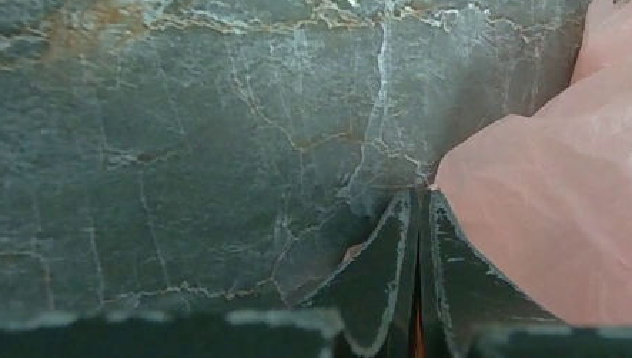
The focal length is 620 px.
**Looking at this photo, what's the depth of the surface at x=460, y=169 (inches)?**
Around 6.2 inches.

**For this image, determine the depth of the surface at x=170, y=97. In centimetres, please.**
Close to 10.8 centimetres.

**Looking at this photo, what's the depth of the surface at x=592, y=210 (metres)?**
The camera is 0.141 metres from the surface at x=592, y=210.

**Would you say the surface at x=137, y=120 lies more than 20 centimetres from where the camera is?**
no

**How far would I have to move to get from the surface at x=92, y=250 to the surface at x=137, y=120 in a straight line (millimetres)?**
21 millimetres

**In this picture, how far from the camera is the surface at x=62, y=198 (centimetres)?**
It's roughly 10.1 centimetres from the lens.

